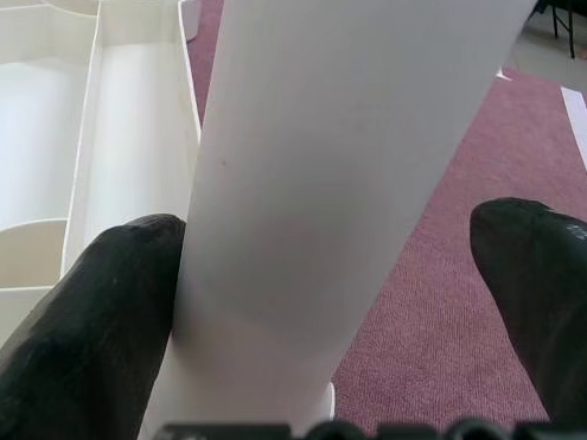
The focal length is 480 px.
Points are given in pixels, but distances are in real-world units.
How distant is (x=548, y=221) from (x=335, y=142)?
43 millimetres

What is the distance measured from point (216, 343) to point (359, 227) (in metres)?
0.034

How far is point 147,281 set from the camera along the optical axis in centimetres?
8.0

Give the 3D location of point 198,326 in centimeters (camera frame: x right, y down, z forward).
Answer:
(-1.7, 1.9, 8.6)

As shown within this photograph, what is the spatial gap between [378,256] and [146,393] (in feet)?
0.147

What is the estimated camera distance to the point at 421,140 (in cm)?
6.5

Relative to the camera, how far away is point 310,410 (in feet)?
0.335

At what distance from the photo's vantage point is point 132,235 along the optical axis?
0.084m

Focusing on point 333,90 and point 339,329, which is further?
point 339,329

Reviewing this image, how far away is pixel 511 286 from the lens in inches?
3.42

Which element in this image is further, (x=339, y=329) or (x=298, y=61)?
(x=339, y=329)

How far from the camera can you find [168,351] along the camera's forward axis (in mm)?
97

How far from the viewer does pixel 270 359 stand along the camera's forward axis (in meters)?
0.088

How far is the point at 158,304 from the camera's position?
0.083m

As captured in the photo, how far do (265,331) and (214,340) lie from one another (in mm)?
10

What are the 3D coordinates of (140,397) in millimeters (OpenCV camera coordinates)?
(-25, 28, 79)

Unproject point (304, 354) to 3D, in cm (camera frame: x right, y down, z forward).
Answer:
(0.2, 2.4, 8.8)

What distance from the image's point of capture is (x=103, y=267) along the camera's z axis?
0.241 ft

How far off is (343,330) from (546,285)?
3.5cm
